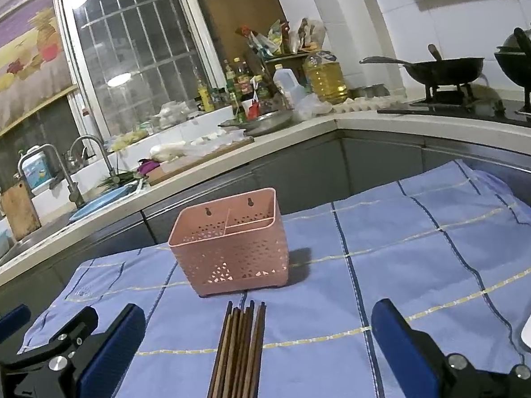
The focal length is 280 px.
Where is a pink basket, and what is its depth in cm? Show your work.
Position in the image: (228, 245)
Opposite edges: (176, 259), (284, 234)
Span in the image = sqrt((284 - 176)^2 + (259 - 234)^2) = 111 px
True span: about 16.2 cm
Depth = focal length * true span / span in the image = 280 * 16.2 / 111 = 40.9 cm
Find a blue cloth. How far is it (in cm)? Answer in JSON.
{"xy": [464, 259], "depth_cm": 30.7}
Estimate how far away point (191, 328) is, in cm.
37.3
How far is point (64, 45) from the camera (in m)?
0.919
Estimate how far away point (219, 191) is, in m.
0.868
